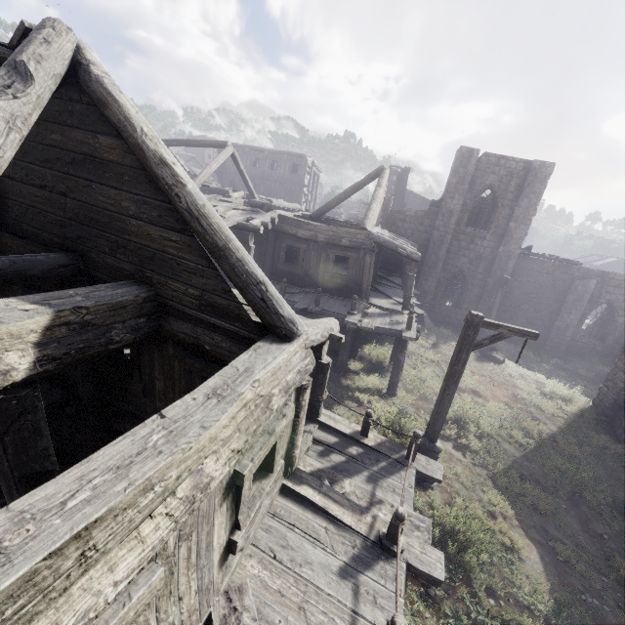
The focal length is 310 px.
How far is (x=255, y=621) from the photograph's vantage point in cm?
370

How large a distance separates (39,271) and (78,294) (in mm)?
1411

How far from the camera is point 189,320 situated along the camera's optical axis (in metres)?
4.90

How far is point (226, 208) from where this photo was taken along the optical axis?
13695 mm

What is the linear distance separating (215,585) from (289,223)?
13.1 metres

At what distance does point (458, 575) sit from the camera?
20.1 feet

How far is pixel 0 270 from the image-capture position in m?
4.36

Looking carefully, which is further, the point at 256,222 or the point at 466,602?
the point at 256,222

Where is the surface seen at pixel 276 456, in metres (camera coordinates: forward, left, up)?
(4.62, 0.53, -2.13)

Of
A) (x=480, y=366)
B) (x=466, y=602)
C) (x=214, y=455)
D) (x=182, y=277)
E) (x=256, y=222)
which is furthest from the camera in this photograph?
(x=480, y=366)

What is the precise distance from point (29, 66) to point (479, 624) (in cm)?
1067

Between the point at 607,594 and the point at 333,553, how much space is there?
702 centimetres

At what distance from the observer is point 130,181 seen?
15.2ft

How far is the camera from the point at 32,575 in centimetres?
145

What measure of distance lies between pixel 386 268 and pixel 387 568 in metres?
21.6

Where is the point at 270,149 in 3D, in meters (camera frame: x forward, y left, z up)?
(33.41, 4.54, 17.38)

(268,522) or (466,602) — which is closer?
(268,522)

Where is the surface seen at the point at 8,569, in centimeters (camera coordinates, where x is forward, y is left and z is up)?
(140, 136, -115)

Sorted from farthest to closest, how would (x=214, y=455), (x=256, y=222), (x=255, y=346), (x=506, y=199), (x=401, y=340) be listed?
(x=506, y=199) > (x=256, y=222) > (x=401, y=340) > (x=255, y=346) > (x=214, y=455)

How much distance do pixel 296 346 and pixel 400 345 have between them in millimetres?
8839

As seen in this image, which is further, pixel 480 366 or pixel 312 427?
pixel 480 366

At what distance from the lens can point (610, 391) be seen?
44.8 ft

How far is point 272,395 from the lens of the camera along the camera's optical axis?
147 inches
